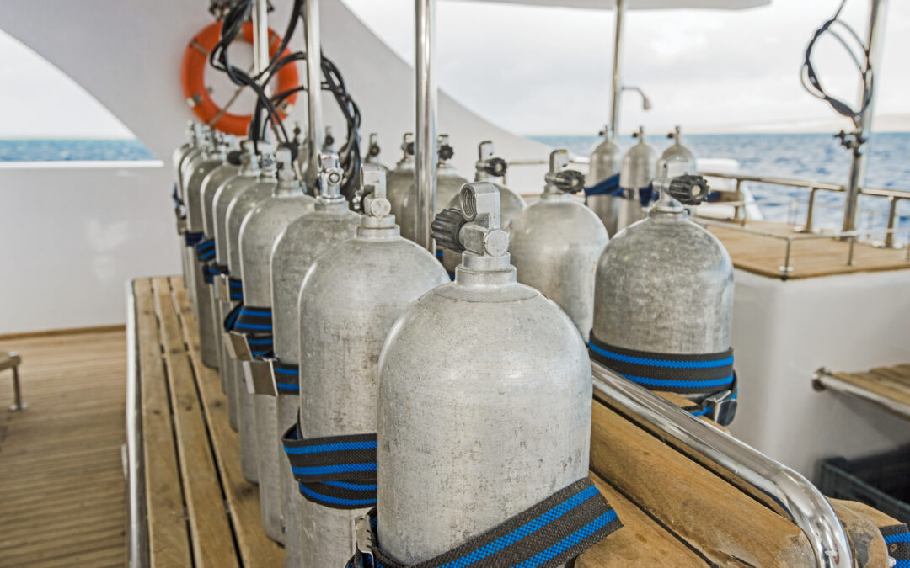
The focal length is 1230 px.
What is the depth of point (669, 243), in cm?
210.3
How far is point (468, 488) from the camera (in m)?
1.480
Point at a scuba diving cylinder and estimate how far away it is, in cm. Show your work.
Pixel: (351, 363)
Edges: (316, 565), (378, 167)
Span in pixels = √((378 − 316)² + (565 − 167)²) = 403 px
Physical span ≈ 57.8 cm
Depth = focal length × physical span ÷ span in pixels = 1230 × 57.8 ÷ 403 = 176.4 cm
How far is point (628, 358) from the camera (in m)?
2.138
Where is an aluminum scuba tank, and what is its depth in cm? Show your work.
Pixel: (286, 321)
Edges: (286, 565), (322, 157)
Span in pixels = √((322 − 286)² + (565 − 157)²) = 410 px
Physical span ≈ 68.0 cm
Depth = focal length × physical span ÷ span in pixels = 1230 × 68.0 ÷ 410 = 204.0 cm
